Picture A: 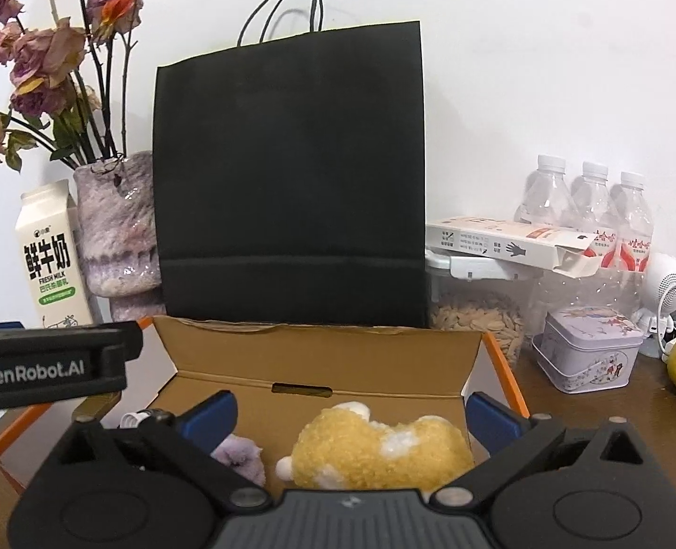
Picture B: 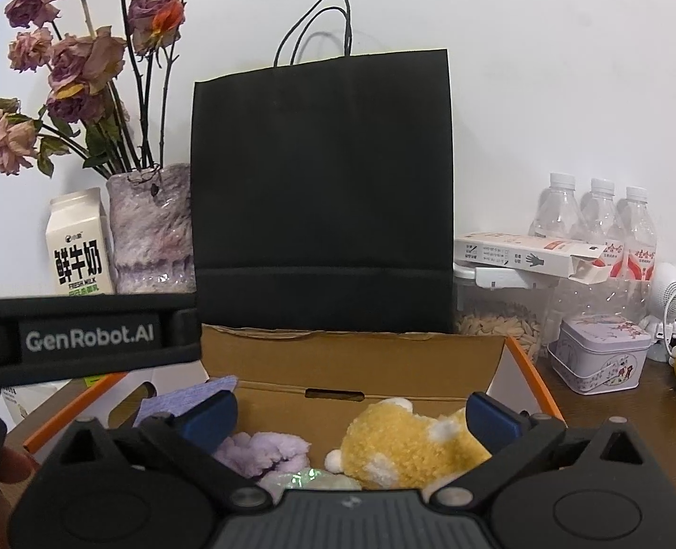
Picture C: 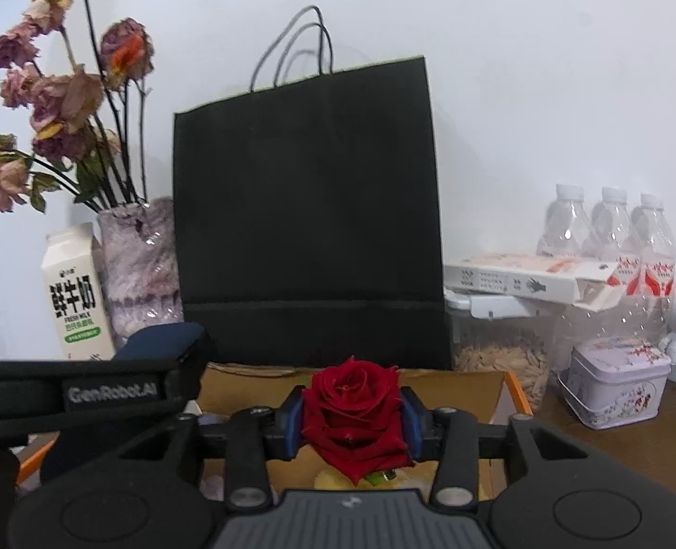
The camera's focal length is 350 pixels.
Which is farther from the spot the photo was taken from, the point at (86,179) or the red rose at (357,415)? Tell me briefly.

The farther one is the point at (86,179).

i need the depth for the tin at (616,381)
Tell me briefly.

Depth: 229 millimetres.

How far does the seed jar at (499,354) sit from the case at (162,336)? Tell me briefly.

It's about 274 millimetres.

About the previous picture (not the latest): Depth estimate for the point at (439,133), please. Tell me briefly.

That's 269 millimetres.

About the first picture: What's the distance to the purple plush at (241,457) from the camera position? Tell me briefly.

About 179 millimetres.

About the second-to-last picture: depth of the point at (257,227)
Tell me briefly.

Its depth is about 326 millimetres.

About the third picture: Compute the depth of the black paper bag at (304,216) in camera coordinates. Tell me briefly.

Depth: 291 millimetres.

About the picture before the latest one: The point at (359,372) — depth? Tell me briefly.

Maybe 320 millimetres.

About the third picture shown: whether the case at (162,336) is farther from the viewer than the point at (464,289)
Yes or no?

No.

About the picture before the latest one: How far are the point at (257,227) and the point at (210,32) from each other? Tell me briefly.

That's roughly 321 millimetres.

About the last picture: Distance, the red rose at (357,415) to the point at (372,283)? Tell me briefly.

It comes to 178 millimetres.

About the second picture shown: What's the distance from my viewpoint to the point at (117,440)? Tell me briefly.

70 millimetres, roughly.

